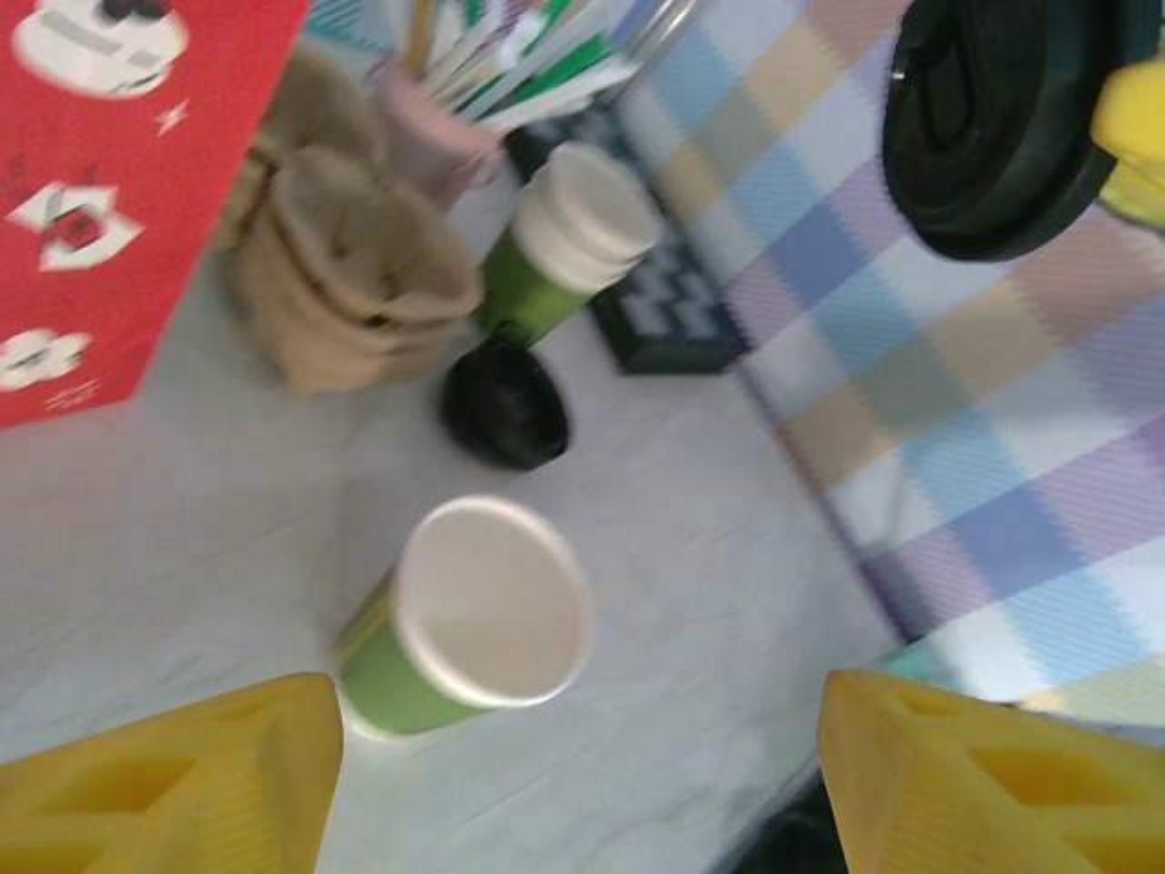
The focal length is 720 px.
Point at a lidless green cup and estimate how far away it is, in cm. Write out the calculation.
Location: (479, 623)
Edge pixels: (342, 639), (584, 581)
Size in the image = sqrt((584 - 342)^2 + (639 - 581)^2) = 249 px
Physical size ≈ 11.2 cm
Depth = focal length * physical size / size in the image = 720 * 11.2 / 249 = 32.4 cm
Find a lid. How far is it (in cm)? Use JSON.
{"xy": [992, 159], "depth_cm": 19.0}
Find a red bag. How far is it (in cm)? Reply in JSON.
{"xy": [131, 99], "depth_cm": 21.0}
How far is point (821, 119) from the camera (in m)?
0.755
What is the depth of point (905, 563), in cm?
74.9
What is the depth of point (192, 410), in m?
0.366
